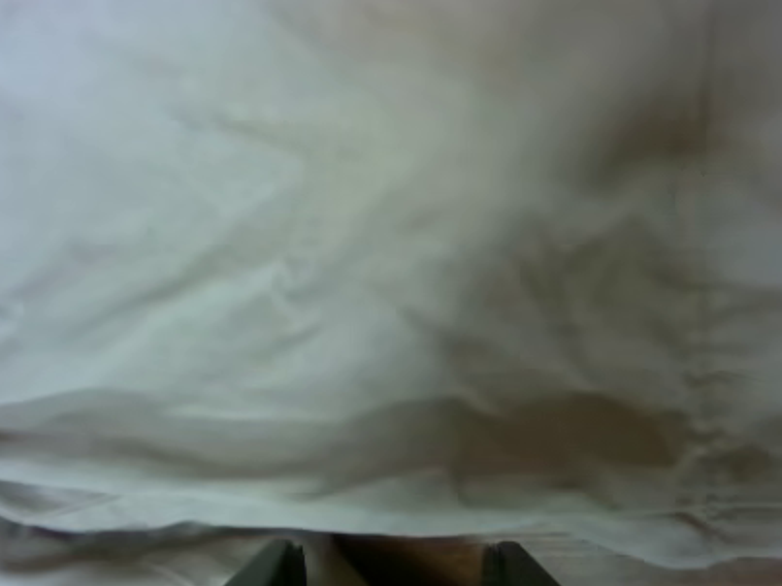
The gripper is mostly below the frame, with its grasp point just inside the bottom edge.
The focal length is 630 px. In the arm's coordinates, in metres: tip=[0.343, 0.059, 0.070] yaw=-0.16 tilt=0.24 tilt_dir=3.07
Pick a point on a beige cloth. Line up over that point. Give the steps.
Beige cloth: at (354, 264)
Going straight down, the gripper lands at: (464, 352)
Error right in the picture ≈ -0.029 m
Error up in the picture ≈ 0.022 m
Picture right, in the arm's axes = (cos(yaw), sin(yaw)) = (cos(-0.16), sin(-0.16)) = (0.987, -0.159)
Picture up, in the arm's axes = (-sin(yaw), cos(yaw)) = (0.159, 0.987)
Move = error right × picture right + error up × picture up = -0.029 × (0.987, -0.159) + 0.022 × (0.159, 0.987) = (-0.025, 0.026) m
Goal = tip + move = (0.343, 0.059) + (-0.025, 0.026) = (0.318, 0.085) m
Distance to move = √((-0.025)² + 0.026²) = 0.036 m
Lined up before moving (within 0.02 m)? 0.036 ≥ 0.02, so no
